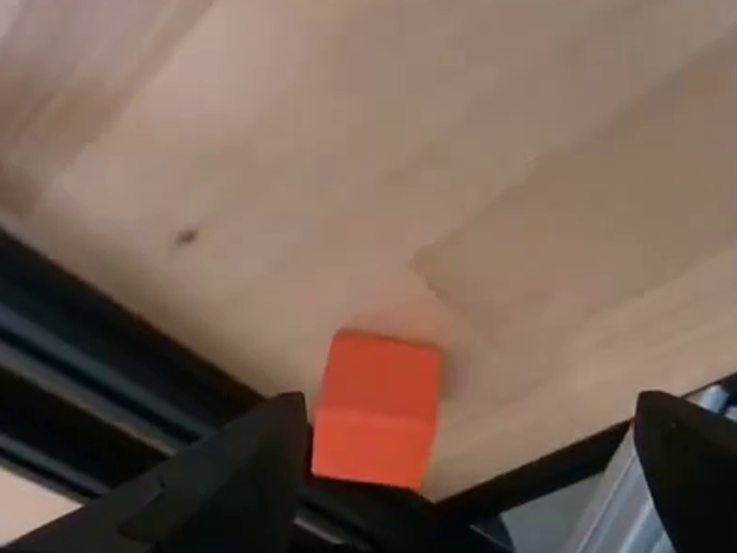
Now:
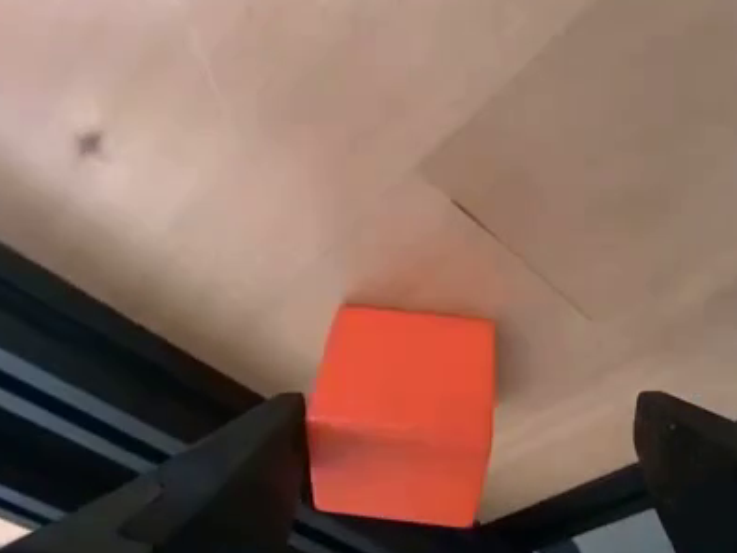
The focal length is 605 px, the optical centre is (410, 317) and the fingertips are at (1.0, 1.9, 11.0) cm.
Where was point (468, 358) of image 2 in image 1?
[426, 378]
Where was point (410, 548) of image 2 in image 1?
[376, 516]
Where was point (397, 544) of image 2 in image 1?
[367, 513]
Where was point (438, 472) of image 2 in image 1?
[403, 452]
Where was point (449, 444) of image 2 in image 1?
[411, 434]
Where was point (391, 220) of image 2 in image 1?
[387, 292]
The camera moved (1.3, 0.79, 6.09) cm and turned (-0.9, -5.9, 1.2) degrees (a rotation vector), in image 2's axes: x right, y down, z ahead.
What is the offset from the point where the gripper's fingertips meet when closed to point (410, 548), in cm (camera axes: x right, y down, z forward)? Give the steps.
In image 1: (376, 516)
Lens distortion: small
Corrected for the turn = (376, 516) rotated by (0.9, 5.9, -1.2) degrees = (442, 506)
Shift in y = 506 - 548 = -42 px
Pixels from centre = 506 - 317 = 189 px
Depth = (focal length * move down - pixels from centre * move ahead) / shift = (605 * 0.79 - 189 * 6.09) / (-42) = (477.95 - 1151.01) / (-42) = -673.06 / (-42) = 16.0 cm
Right of the camera = (x - centre x) * depth / focal length = (410 - 410) * 16.0 / 605 = 0.0 cm
Down from the camera = (y - centre y) * depth / focal length = (548 - 317) * 16.0 / 605 = 6.1 cm
Offset = (right, down, depth) - fingertips = (0.0, 6.1, 16.0) - (1.0, 1.9, 11.0) = (-1.0, 4.2, 5.0) cm
Would closing now pinch that exact spot? no
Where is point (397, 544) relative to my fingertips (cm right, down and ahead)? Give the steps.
In image 1: (367, 513)
Lens distortion: small
Corrected for the turn = (367, 513) rotated by (0.9, 5.9, -1.2) degrees = (433, 502)
Shift in y = 502 - 544 = -42 px
Pixels from centre = 502 - 317 = 185 px
Depth = (focal length * move down - pixels from centre * move ahead) / shift = (605 * 0.79 - 185 * 6.09) / (-42) = (477.95 - 1126.65) / (-42) = -648.7 / (-42) = 15.4 cm
Right of the camera = (x - centre x) * depth / focal length = (397 - 410) * 15.4 / 605 = -0.3 cm
Down from the camera = (y - centre y) * depth / focal length = (544 - 317) * 15.4 / 605 = 5.8 cm
Offset = (right, down, depth) - fingertips = (-0.3, 5.8, 15.4) - (1.0, 1.9, 11.0) = (-1.3, 3.9, 4.4) cm
Would closing now pinch that exact spot? no
